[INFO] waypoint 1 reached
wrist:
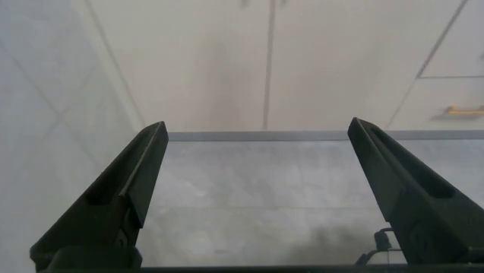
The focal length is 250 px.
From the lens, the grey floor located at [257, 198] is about 29.8 inches away.
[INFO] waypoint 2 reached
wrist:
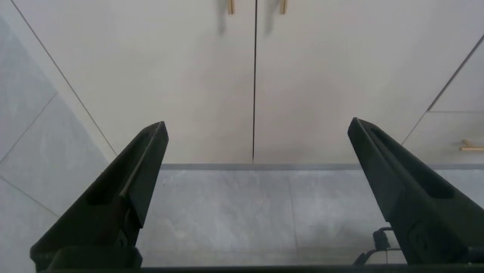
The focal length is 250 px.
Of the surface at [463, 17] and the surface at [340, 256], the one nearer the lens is the surface at [463, 17].
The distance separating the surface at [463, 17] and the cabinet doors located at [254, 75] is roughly 13.9 inches.
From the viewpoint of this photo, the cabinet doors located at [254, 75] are 18.9 inches away.
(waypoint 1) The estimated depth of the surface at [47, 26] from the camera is 17.8 inches.
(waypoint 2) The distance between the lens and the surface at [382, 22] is 16.0 inches.
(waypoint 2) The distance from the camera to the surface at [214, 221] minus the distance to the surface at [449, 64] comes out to 8.6 inches.
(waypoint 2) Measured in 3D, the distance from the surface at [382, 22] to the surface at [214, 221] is 23.6 inches.
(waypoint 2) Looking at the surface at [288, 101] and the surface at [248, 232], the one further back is the surface at [248, 232].
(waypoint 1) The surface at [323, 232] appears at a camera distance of 26.9 inches.
